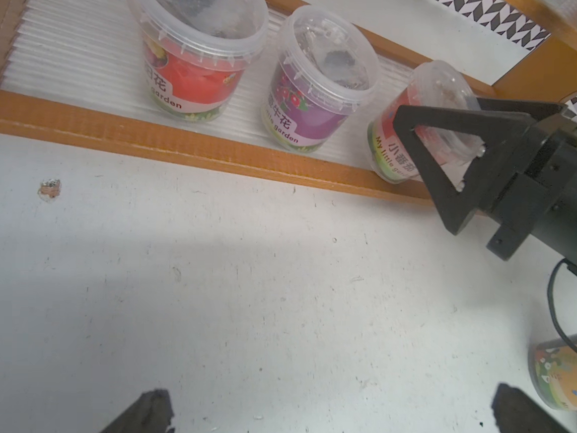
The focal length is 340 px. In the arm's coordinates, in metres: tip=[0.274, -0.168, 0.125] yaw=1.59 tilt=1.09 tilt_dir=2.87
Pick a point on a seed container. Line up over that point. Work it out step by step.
Seed container: pixel (387, 152)
Spot straight below the gripper: (217, 411)
Offset right in the image ≈ 0.094 m
Offset up in the image ≈ 0.162 m
Image right, in the arm's axes = (cos(yaw), sin(yaw)) = (cos(1.59), sin(1.59)) = (-0.019, 1.000)
Image up, in the arm's axes = (-sin(yaw), cos(yaw)) = (-1.000, -0.019)
Move = offset right × image right + offset up × image up = 0.094 × (-0.019, 1.000) + 0.162 × (-1.000, -0.019) = (-0.164, 0.091) m
New position = tip + move = (0.274, -0.168) + (-0.164, 0.091) = (0.110, -0.077) m
Length of the move = √((-0.164)² + 0.091²) = 0.188 m
Lined up before moving (within 0.02 m)? 0.188 ≥ 0.02, so no
